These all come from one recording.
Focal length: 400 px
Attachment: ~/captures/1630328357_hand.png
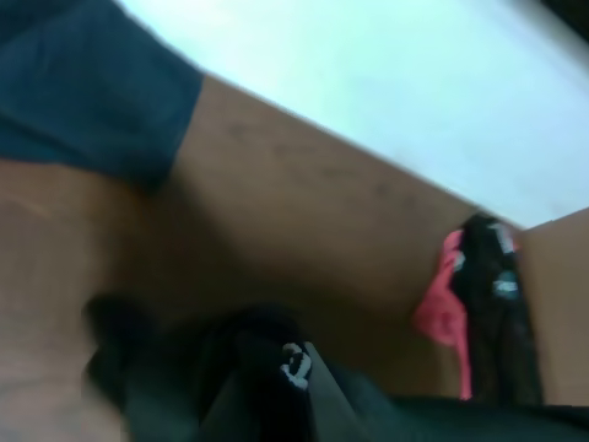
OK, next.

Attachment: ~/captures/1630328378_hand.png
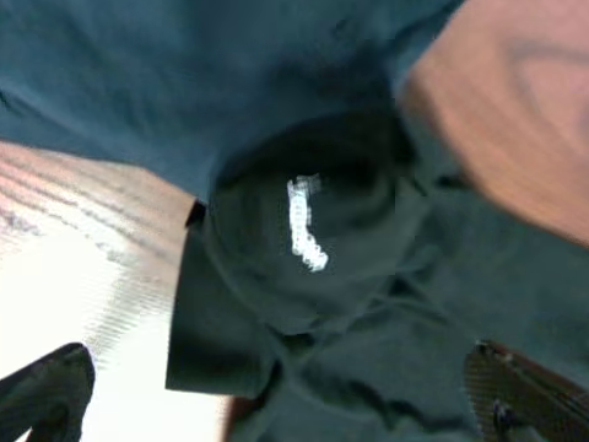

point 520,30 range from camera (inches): 12
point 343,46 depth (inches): 9
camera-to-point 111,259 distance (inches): 10
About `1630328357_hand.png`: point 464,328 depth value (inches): 33
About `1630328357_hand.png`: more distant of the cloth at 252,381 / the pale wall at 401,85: pale wall
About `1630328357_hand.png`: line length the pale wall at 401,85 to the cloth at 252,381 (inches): 28
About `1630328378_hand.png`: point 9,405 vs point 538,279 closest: point 9,405
